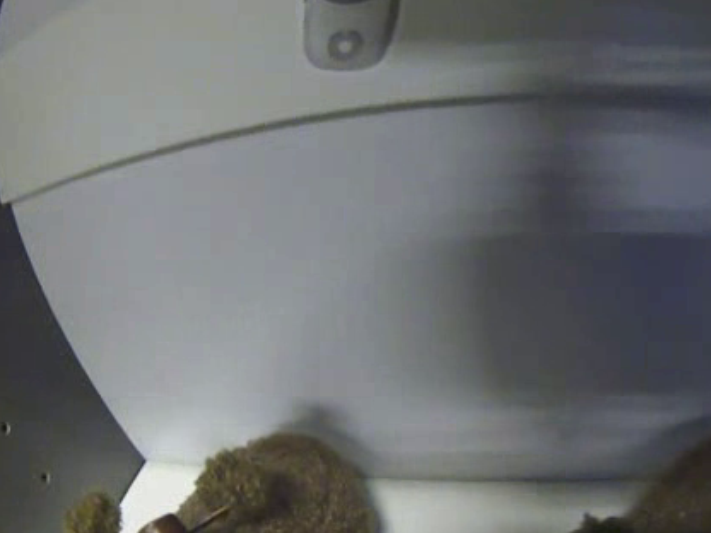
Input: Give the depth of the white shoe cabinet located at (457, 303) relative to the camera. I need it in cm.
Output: I'd say 17.7 cm.
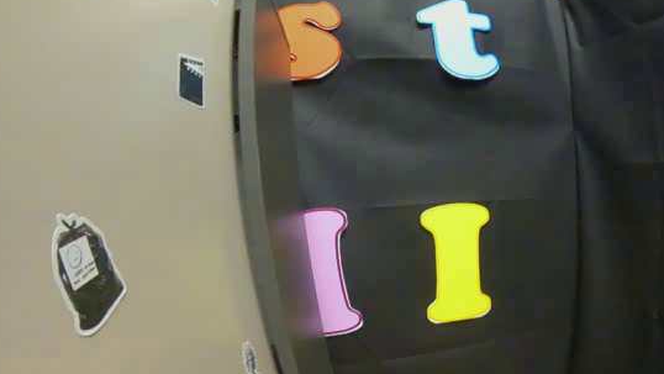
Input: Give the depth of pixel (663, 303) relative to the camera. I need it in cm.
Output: I'd say 57.0 cm.
